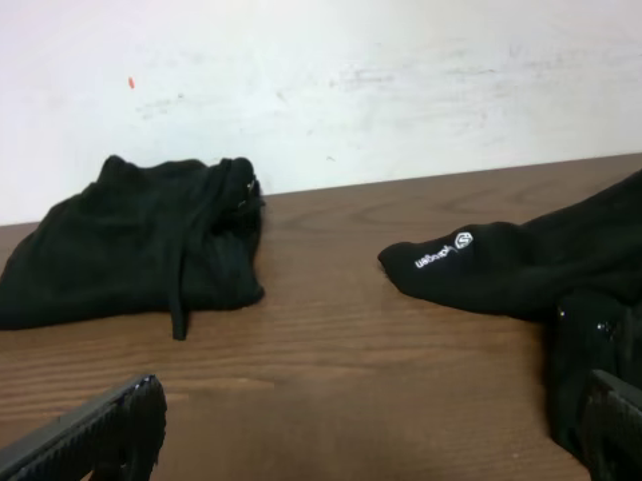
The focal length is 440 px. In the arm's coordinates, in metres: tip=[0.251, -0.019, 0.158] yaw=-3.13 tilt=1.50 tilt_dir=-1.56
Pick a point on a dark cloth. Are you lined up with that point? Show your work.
Dark cloth: pixel (141, 247)
Going straight down, the gripper lands: below the picture
Offset right in the picture: about -0.216 m
Offset up in the picture: about 0.285 m
Picture right, in the arm's axes = (cos(yaw), sin(yaw)) = (cos(-3.13), sin(-3.13)) = (-1.000, -0.012)
Picture up, in the arm's axes = (-sin(yaw), cos(yaw)) = (0.012, -1.000)
Move = offset right * picture right + offset up * picture up = -0.216 * (-1.000, -0.012) + 0.285 * (0.012, -1.000) = (0.219, -0.282) m
Target = tip + move = (0.251, -0.019) + (0.219, -0.282) = (0.470, -0.301) m
Distance to move = sqrt(0.219^2 + (-0.282)^2) = 0.357 m
Lined up (within 0.02 m)? 0.357 >= 0.02, so no
